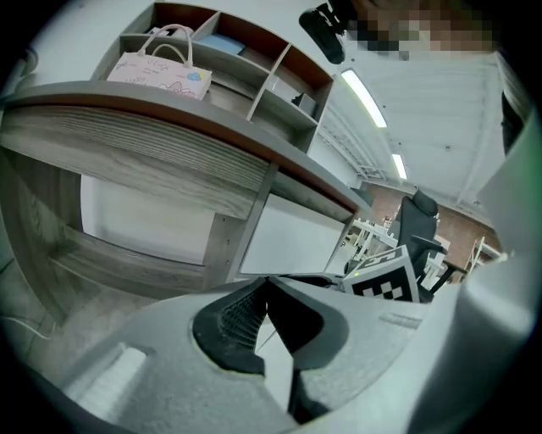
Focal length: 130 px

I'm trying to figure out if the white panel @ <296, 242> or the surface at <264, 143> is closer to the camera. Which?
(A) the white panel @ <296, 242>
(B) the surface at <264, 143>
B
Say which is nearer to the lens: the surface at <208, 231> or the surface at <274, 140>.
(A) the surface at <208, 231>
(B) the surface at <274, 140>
B
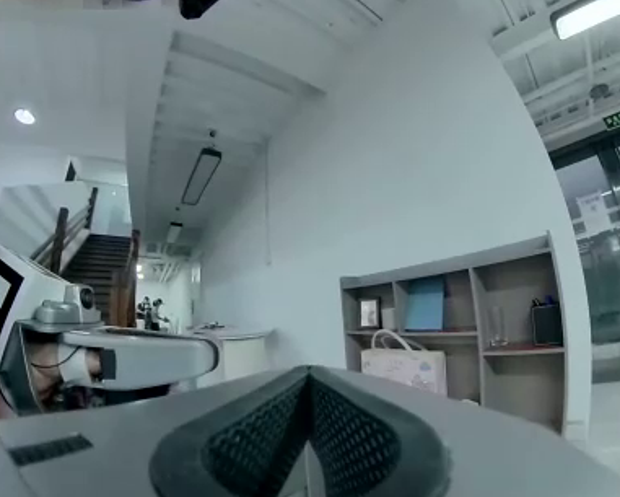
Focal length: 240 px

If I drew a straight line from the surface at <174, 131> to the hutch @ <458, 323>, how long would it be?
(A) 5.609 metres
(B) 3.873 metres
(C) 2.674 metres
C
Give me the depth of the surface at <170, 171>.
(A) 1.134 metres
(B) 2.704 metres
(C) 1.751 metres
B
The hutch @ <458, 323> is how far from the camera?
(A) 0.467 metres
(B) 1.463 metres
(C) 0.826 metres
C
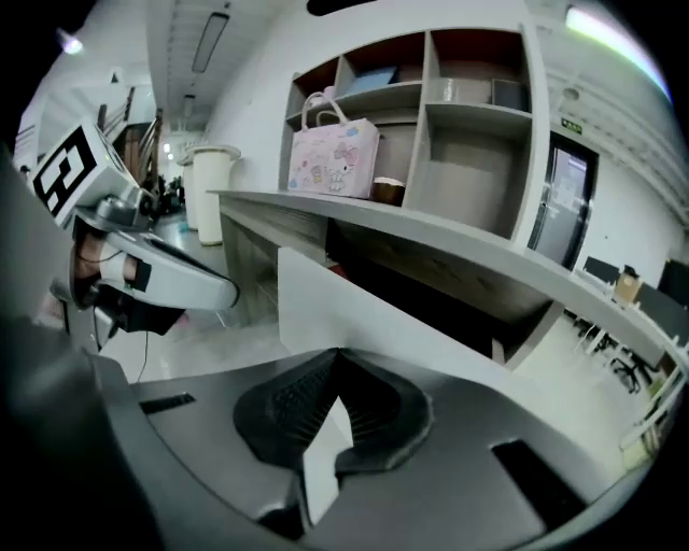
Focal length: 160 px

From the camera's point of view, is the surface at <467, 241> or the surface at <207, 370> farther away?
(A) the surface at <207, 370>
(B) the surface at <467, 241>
A
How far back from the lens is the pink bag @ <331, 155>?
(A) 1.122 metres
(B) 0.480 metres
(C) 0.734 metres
B
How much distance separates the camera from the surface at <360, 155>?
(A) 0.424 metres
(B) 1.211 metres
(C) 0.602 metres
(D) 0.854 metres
A
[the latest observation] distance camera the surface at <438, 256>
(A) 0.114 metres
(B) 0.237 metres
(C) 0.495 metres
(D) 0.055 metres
A
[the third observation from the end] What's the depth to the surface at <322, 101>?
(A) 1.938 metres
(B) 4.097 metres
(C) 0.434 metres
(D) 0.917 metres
C
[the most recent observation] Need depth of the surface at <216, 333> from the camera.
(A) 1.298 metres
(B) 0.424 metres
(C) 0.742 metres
C
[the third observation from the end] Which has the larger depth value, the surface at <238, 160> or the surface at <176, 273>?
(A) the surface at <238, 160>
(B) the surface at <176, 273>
B
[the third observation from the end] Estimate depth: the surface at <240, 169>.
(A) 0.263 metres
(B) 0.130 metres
B
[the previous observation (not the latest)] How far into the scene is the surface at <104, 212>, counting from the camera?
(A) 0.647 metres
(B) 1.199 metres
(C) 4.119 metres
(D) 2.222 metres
C
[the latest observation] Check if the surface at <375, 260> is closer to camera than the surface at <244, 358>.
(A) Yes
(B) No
A
